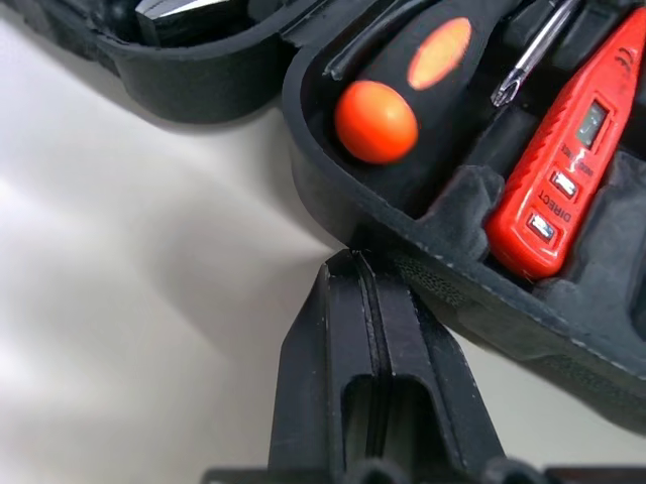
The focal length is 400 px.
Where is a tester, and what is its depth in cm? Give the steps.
Pixel: (555, 193)
Endpoints: (541, 123), (612, 157)
Span in pixels = √((612 − 541)² + (157 − 123)²) = 79 px
True span ≈ 2.0 cm
Depth = focal length × true span / span in pixels = 400 × 2.0 / 79 = 10.1 cm
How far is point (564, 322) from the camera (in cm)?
6.7
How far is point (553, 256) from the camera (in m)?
0.089
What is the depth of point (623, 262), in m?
0.091
